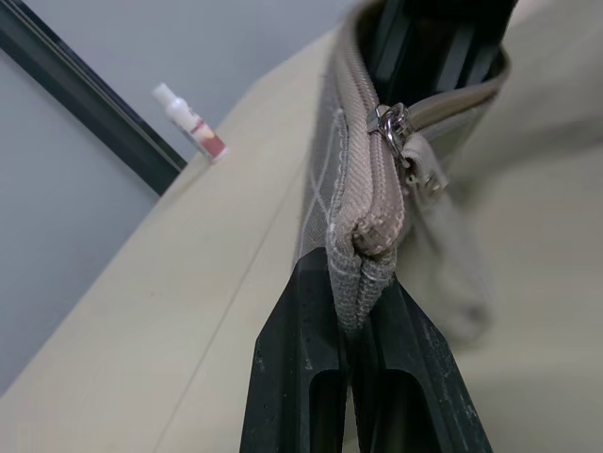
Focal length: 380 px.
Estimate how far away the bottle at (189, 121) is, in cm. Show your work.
True size ≈ 3.6 cm
Endpoints: (181, 130), (197, 114)
Size in pixels = √((197 − 181)² + (130 − 114)²) = 23 px
Distance = focal length × true size ÷ size in pixels = 380 × 3.6 ÷ 23 = 59.5 cm
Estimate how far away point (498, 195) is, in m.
0.173
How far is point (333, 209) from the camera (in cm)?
6.8
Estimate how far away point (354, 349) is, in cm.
6.9
